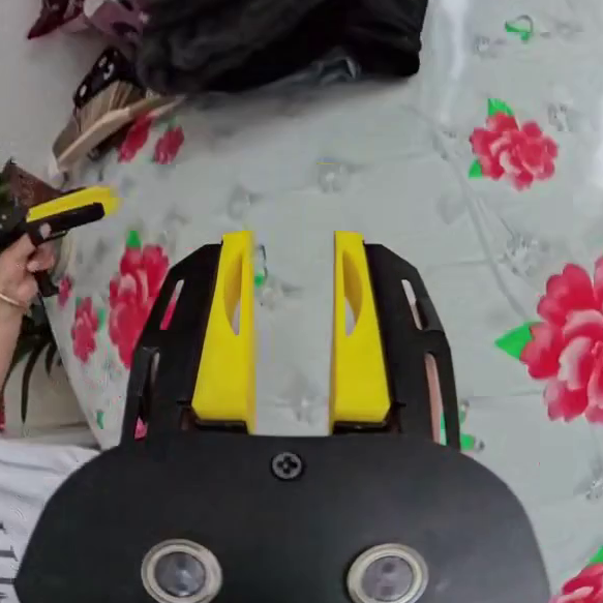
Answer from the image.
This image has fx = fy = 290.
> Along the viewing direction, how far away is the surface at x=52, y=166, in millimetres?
The camera is 680 mm from the surface at x=52, y=166.
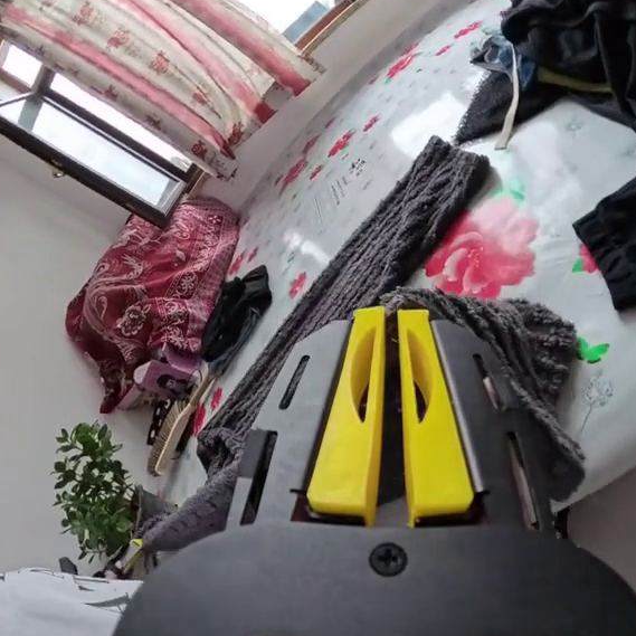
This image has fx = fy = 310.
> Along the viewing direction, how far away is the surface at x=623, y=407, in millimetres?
The camera is 203 mm from the surface at x=623, y=407.
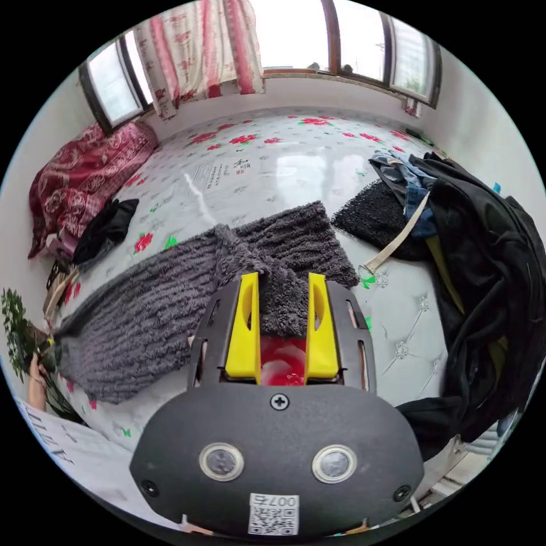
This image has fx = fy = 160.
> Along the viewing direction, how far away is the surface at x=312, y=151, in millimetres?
The camera is 529 mm from the surface at x=312, y=151.
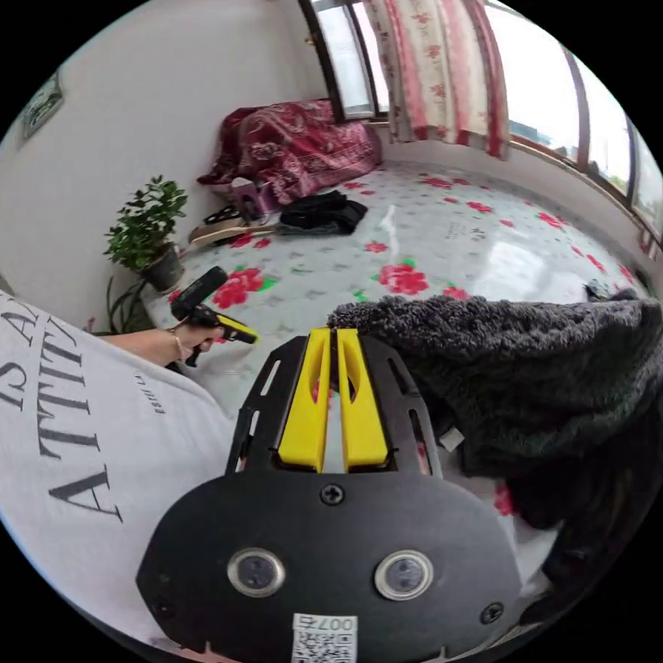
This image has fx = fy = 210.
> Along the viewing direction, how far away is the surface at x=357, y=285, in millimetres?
The camera is 611 mm from the surface at x=357, y=285.
